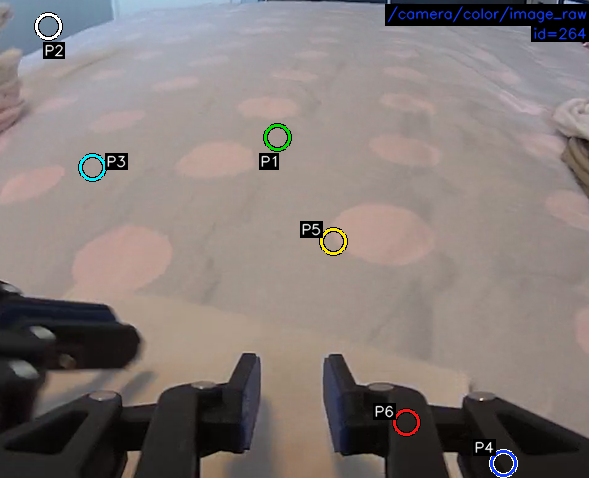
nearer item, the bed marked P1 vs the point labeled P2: The bed marked P1
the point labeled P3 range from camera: 42.5 centimetres
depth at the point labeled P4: 6.0 centimetres
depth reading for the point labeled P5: 31.8 centimetres
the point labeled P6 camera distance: 8.0 centimetres
